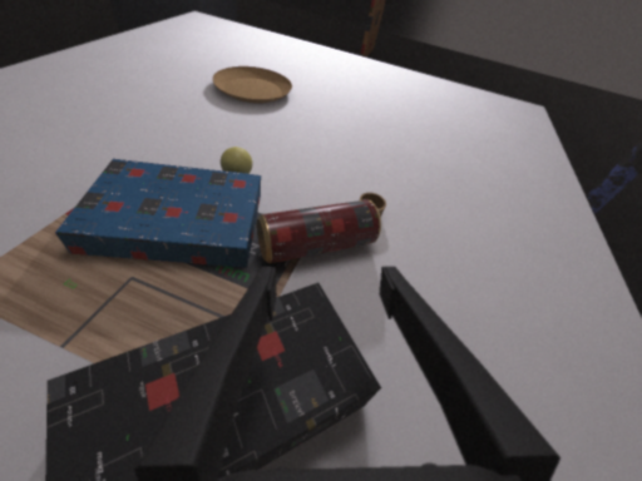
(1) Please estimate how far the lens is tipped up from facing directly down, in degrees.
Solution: 43°
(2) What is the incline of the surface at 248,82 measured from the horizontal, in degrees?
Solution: 2°
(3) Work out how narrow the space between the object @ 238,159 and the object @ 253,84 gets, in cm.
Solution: 18.6 cm
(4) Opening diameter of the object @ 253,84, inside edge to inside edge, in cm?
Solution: 15.1 cm
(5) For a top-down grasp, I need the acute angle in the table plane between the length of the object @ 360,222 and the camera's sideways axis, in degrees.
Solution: 20°
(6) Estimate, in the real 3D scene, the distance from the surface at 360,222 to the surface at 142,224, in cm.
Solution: 22.4 cm
